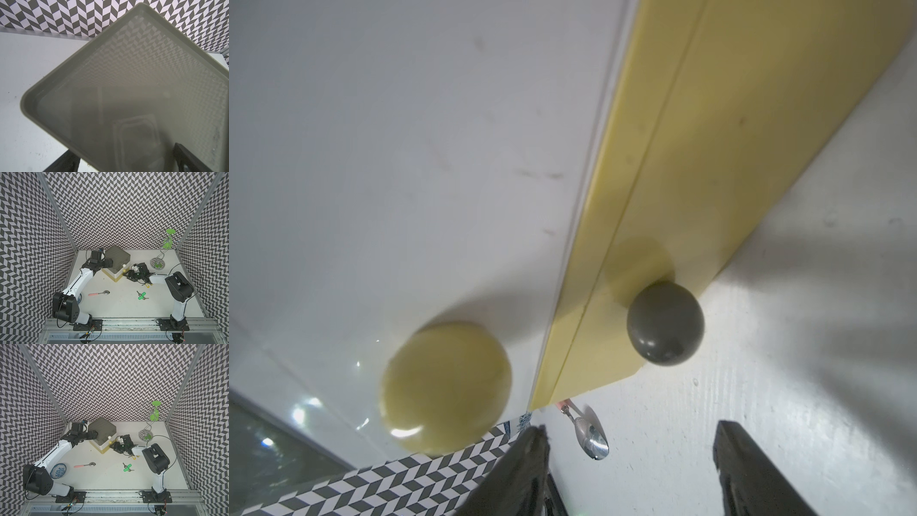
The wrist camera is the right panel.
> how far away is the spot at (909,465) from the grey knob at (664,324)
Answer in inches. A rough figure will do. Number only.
3
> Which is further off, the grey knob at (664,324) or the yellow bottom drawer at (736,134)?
grey knob
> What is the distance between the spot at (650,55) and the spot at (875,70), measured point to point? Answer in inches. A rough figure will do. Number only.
3
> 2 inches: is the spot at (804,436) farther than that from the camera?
yep
